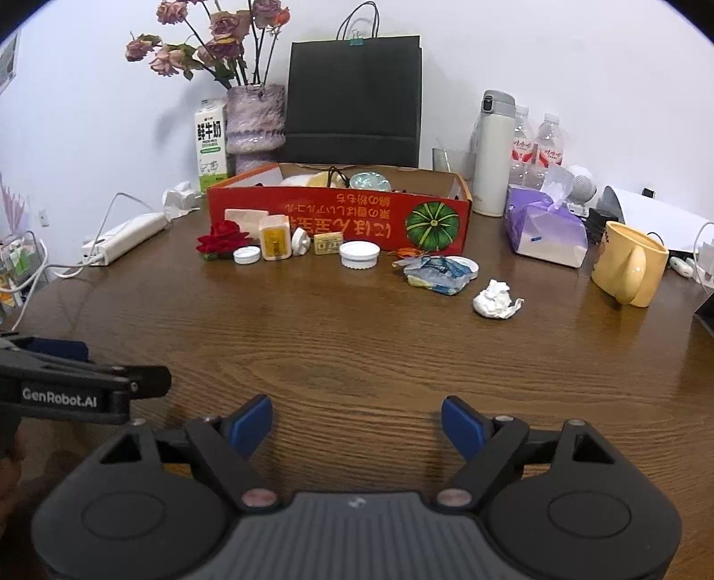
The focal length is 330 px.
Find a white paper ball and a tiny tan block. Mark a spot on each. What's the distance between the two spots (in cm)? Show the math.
White paper ball: at (494, 300), depth ≈ 26.0 cm
Tiny tan block: at (326, 243), depth ≈ 35.7 cm
Gap across the image ≈ 16.3 cm
Depth gap = 35.7 - 26.0 = 9.7 cm
Distance = √(gap across the image² + depth gap²) = √(16.3² + 9.7²) = 19.0 cm
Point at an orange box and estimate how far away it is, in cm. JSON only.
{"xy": [339, 217], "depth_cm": 36.0}
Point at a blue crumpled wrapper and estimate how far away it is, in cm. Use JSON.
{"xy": [437, 275], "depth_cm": 30.1}
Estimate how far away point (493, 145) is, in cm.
47.6
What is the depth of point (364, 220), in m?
0.36
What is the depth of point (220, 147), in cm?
60.6
